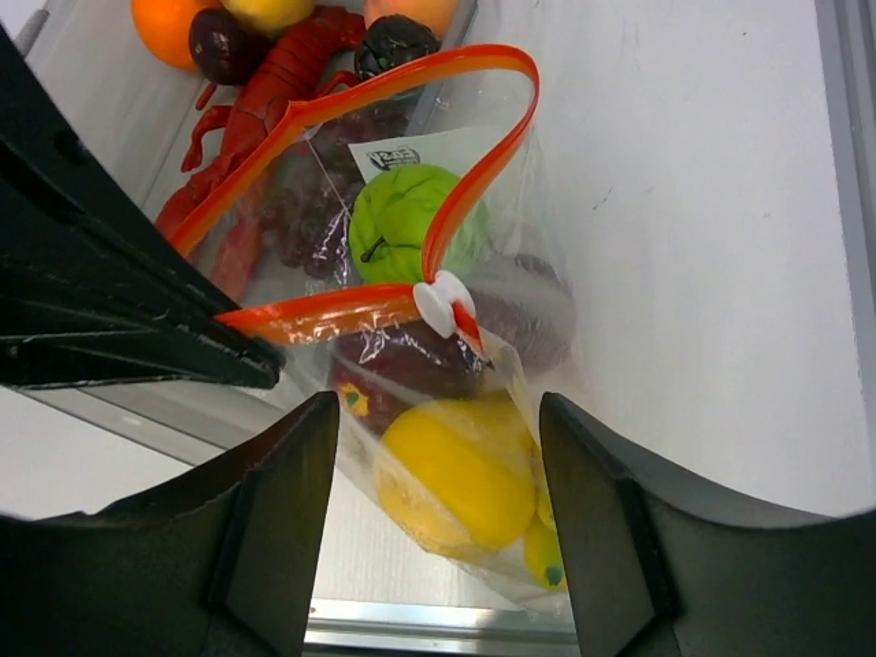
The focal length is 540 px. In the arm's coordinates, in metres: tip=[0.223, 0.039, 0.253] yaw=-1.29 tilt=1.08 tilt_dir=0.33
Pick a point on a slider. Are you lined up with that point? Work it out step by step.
Slider: pixel (441, 304)
Spot straight below the gripper: (462, 419)
Error right in the picture: about 0.003 m
Error up in the picture: about 0.027 m
Picture right, in the arm's axes = (cos(yaw), sin(yaw)) = (cos(-1.29), sin(-1.29)) = (0.277, -0.961)
Picture up, in the arm's axes = (-sin(yaw), cos(yaw)) = (0.961, 0.277)
Move = error right * picture right + error up * picture up = 0.003 * (0.277, -0.961) + 0.027 * (0.961, 0.277) = (0.027, 0.005) m
Target = tip + move = (0.223, 0.039) + (0.027, 0.005) = (0.250, 0.044) m
Length of the move = sqrt(0.027^2 + 0.005^2) = 0.027 m
Lined up (within 0.02 m)? 0.027 >= 0.02, so no
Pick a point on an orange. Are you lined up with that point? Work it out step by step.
Orange: pixel (171, 19)
Spot straight below the gripper: (462, 419)
Error right in the picture: about -0.224 m
Error up in the picture: about 0.310 m
Picture right, in the arm's axes = (cos(yaw), sin(yaw)) = (cos(-1.29), sin(-1.29)) = (0.277, -0.961)
Picture up, in the arm's axes = (-sin(yaw), cos(yaw)) = (0.961, 0.277)
Move = error right * picture right + error up * picture up = -0.224 * (0.277, -0.961) + 0.310 * (0.961, 0.277) = (0.236, 0.301) m
Target = tip + move = (0.223, 0.039) + (0.236, 0.301) = (0.459, 0.340) m
Length of the move = sqrt(0.236^2 + 0.301^2) = 0.382 m
Lined up (within 0.02 m)? 0.382 >= 0.02, so no
